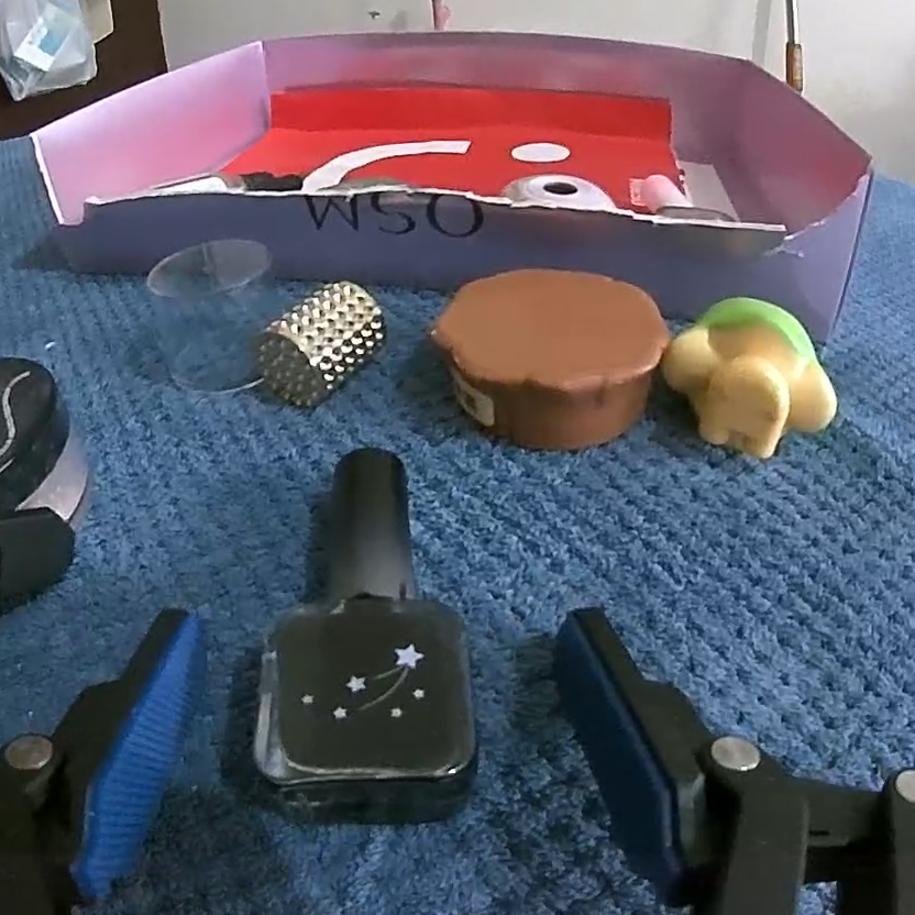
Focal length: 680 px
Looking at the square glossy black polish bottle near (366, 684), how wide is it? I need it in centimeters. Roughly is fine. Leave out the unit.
3
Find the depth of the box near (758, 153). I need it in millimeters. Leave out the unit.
285
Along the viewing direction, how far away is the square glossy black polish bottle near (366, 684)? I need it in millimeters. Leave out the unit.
101
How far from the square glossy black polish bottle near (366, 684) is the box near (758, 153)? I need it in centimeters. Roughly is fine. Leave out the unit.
33
